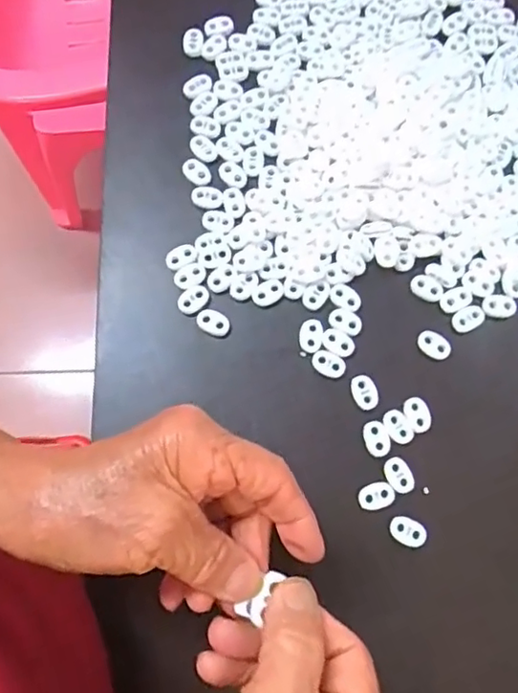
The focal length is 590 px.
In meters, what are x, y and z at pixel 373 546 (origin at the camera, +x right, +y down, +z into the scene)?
(0.071, 0.124, 0.364)

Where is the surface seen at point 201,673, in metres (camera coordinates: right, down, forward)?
(-0.024, 0.137, 0.248)

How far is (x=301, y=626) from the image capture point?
22.6cm

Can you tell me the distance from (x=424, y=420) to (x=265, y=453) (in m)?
0.177

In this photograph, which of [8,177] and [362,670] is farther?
[8,177]

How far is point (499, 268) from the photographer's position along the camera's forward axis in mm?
403

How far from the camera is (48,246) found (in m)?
1.685

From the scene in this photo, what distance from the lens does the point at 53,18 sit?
102.4 cm

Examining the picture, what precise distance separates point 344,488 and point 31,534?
0.212 m

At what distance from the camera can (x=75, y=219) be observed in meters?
1.201

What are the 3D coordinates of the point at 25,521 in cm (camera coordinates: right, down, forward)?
(-8.4, 6.3, 21.3)

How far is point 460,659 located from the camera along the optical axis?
0.354 m

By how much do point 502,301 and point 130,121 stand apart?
12.12 inches

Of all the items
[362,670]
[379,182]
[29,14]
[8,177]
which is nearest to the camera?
[362,670]

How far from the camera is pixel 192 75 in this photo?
0.446 metres

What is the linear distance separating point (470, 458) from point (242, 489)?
0.678 feet

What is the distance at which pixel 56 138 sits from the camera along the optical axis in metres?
0.954

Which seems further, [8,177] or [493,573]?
[8,177]

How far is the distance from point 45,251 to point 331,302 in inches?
58.03

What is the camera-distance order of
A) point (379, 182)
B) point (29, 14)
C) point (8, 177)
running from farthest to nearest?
point (8, 177), point (29, 14), point (379, 182)

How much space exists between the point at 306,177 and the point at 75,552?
11.62 inches

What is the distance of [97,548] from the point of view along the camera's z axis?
21.0 centimetres

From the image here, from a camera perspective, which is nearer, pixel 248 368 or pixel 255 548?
pixel 255 548
